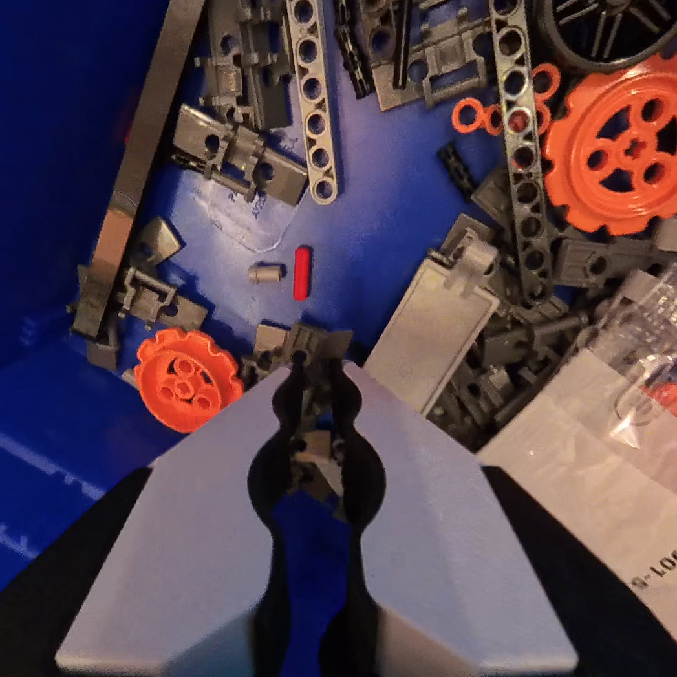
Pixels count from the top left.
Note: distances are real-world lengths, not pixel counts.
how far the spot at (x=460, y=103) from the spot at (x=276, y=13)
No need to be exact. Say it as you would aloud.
Five centimetres
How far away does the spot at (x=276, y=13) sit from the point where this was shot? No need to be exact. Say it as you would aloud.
Fourteen centimetres
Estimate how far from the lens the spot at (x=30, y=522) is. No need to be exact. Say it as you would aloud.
Thirteen centimetres
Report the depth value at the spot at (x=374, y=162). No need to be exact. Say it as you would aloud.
Sixteen centimetres
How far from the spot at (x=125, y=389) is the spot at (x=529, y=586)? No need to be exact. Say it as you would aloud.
Sixteen centimetres
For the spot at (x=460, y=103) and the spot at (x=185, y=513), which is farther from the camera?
The spot at (x=460, y=103)
